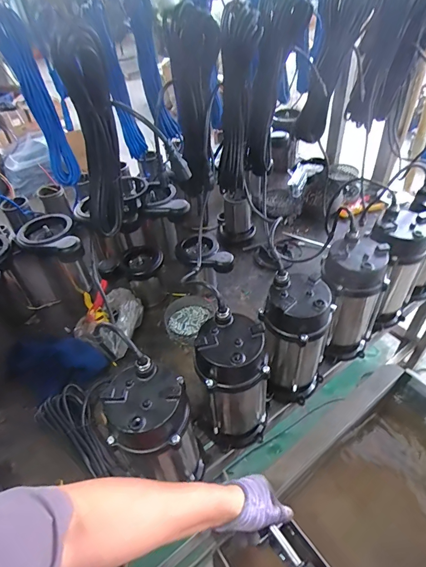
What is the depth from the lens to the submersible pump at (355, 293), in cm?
78.4
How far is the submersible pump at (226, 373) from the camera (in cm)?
66.0
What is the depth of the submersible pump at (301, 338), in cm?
71.8
